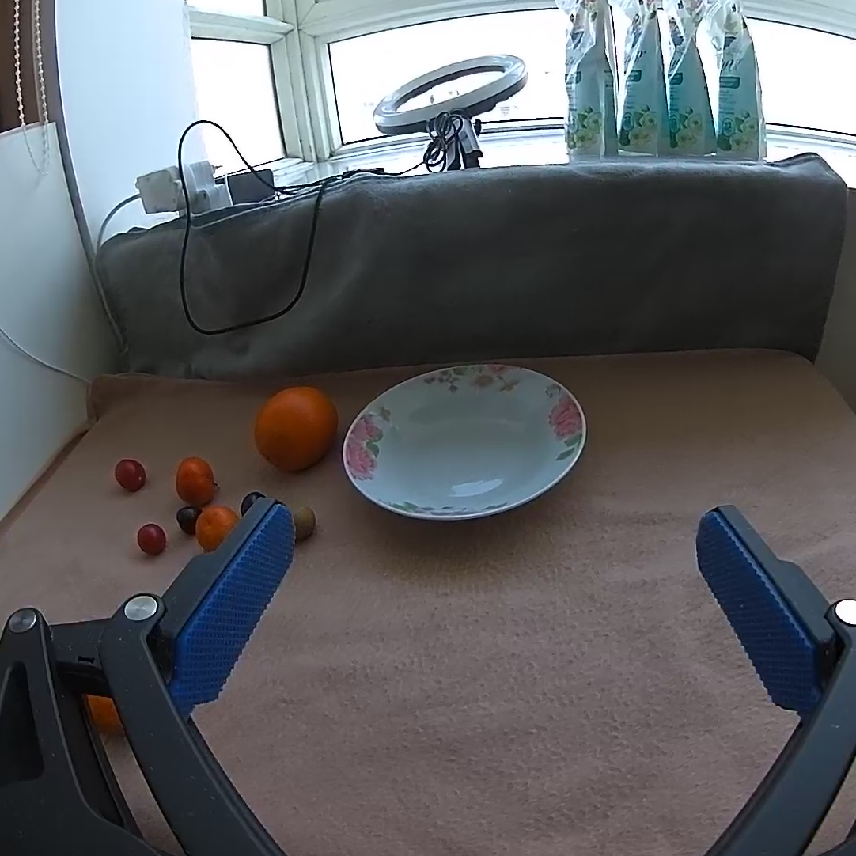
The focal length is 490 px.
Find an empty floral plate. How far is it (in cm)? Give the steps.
Location: (465, 450)
Edge pixels: (343, 457), (586, 428)
Apparent size = √((586 - 343)² + (457 - 428)²) = 245 px
Actual size ≈ 18.0 cm
Distance from the camera = focal length × actual size / apparent size = 490 × 18.0 / 245 = 36.0 cm
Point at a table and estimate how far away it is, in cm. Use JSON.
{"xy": [567, 699], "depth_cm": 19.7}
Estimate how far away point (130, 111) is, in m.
0.479
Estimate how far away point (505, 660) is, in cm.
22.1
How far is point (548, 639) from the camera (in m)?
0.230
